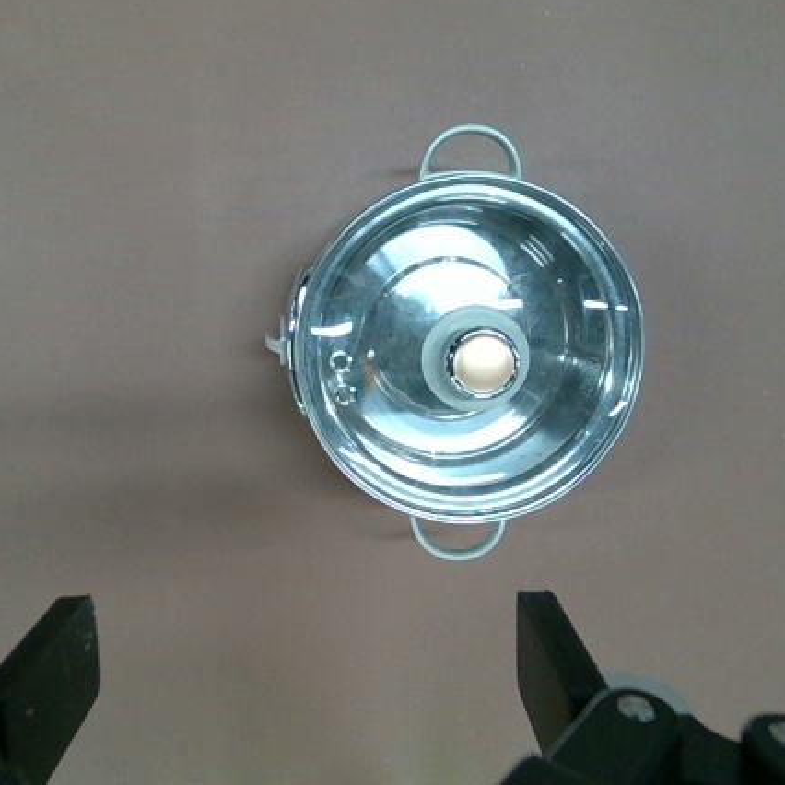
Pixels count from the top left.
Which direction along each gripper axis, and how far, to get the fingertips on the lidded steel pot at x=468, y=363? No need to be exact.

0.08 metres right; 0.02 metres up; 0.29 metres forward

